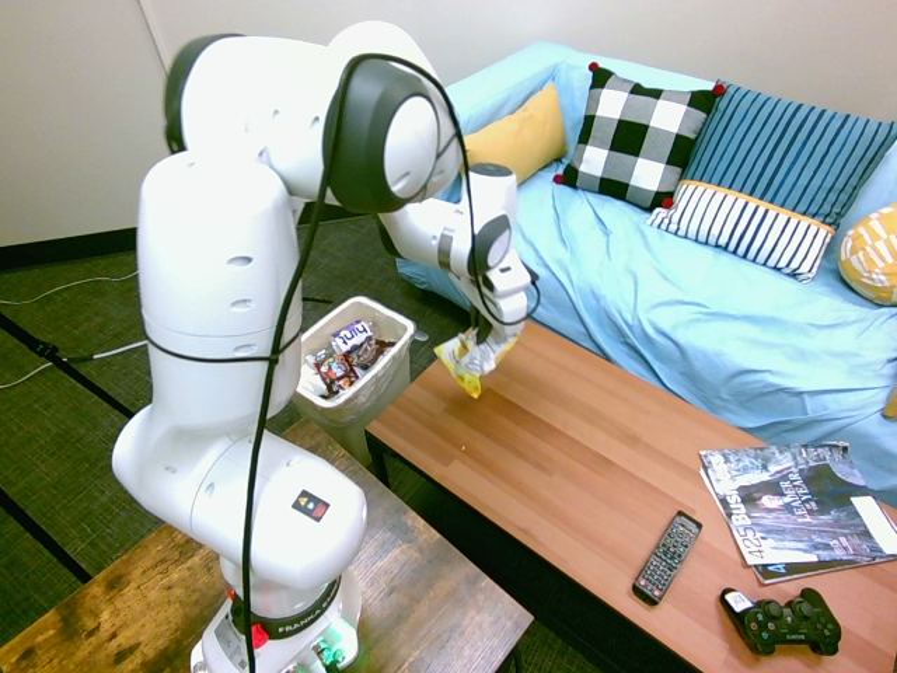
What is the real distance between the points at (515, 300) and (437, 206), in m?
0.196
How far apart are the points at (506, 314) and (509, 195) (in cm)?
18.4
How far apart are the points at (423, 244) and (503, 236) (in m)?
0.114
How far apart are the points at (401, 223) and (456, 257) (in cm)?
9.1
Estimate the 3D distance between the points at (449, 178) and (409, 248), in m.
0.228
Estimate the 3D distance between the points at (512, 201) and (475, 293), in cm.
19.4
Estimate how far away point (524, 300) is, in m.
0.867
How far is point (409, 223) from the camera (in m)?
0.769
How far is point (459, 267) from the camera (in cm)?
76.5
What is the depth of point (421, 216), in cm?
76.8
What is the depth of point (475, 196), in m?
0.767
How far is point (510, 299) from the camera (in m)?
0.858
